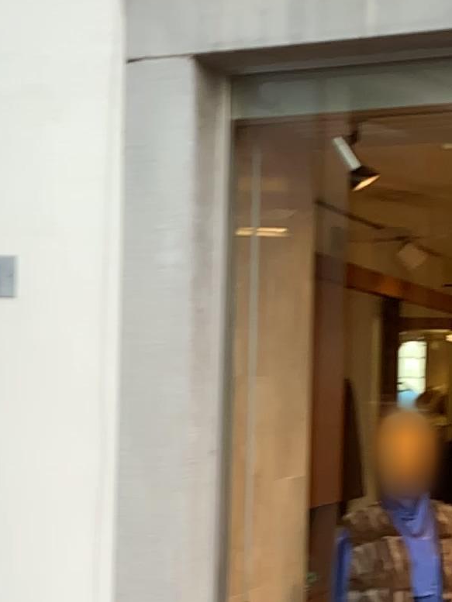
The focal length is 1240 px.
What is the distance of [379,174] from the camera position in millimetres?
4546

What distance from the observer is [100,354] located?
316 centimetres

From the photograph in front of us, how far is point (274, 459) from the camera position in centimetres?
348

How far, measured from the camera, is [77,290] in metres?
3.22

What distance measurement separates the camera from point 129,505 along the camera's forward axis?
10.1 feet

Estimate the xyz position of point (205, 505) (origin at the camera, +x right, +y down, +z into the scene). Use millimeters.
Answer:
(-55, 531, 3208)

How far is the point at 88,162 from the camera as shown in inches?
127

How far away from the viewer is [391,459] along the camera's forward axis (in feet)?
11.5

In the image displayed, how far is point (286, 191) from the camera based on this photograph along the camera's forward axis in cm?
367

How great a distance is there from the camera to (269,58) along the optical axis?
10.1 feet
